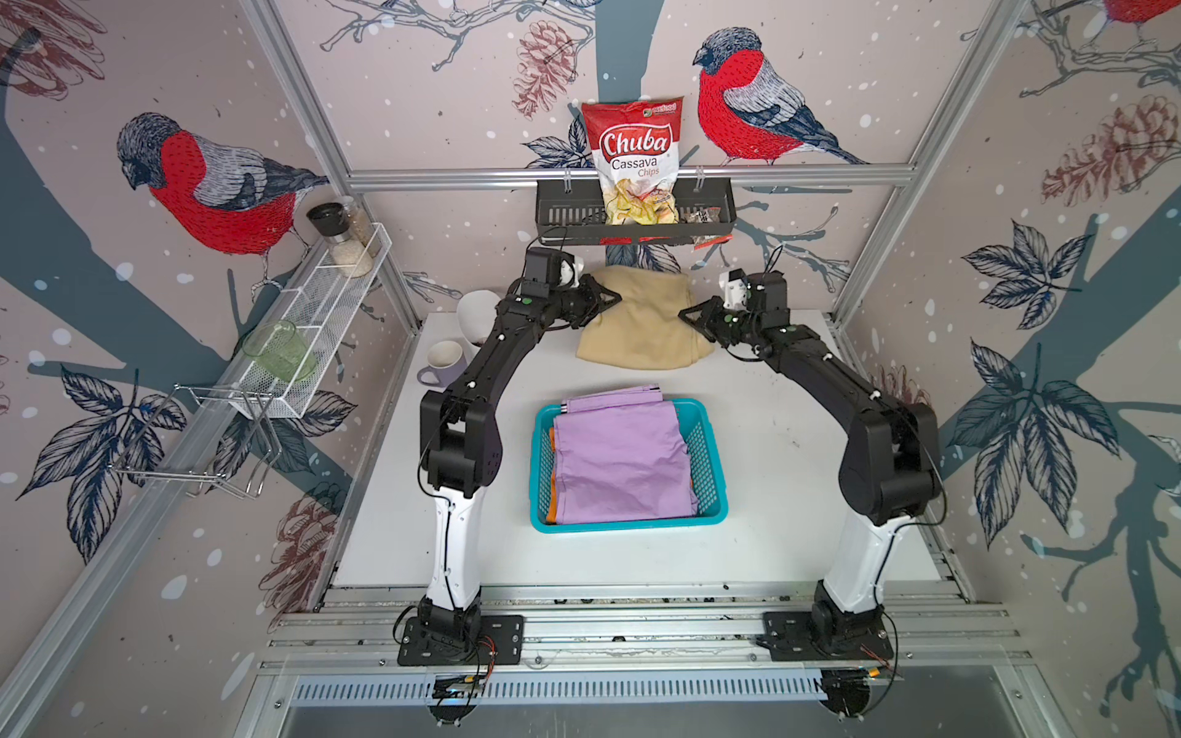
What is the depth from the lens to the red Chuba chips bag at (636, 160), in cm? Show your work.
Real span: about 15.5 cm
Edges: (595, 160), (677, 160)
Span in pixels = 677 - 595 = 82 px
Focal length: about 450 px
Depth = focal length * real span / span in pixels = 450 * 15.5 / 82 = 85.1 cm
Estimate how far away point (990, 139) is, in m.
0.787
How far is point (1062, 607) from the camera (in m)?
0.678
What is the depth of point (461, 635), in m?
0.651
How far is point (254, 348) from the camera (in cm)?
69.3
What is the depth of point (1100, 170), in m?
0.610
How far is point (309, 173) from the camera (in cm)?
86.6
